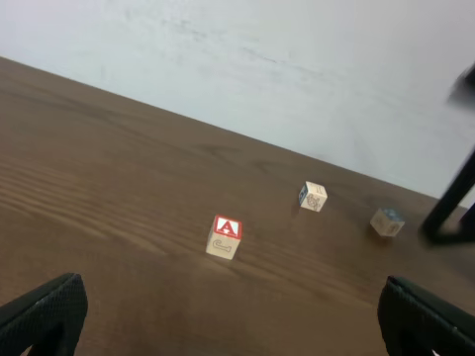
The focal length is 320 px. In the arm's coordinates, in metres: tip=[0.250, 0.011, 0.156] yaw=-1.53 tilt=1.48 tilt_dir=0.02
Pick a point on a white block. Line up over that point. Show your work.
White block: at (387, 222)
Going straight down, the gripper lands: below the picture
Offset right in the picture ~ 0.283 m
Offset up in the picture ~ 0.302 m
Picture right, in the arm's axes = (cos(yaw), sin(yaw)) = (cos(-1.53), sin(-1.53)) = (0.041, -0.999)
Picture up, in the arm's axes = (-sin(yaw), cos(yaw)) = (0.999, 0.041)
Move = offset right * picture right + offset up * picture up = 0.283 * (0.041, -0.999) + 0.302 * (0.999, 0.041) = (0.313, -0.270) m
New position = tip + move = (0.250, 0.011) + (0.313, -0.270) = (0.563, -0.259) m
Distance to move = sqrt(0.313**2 + (-0.270)**2) = 0.413 m
Lined up to begin with (within 0.02 m)? 0.413 >= 0.02, so no
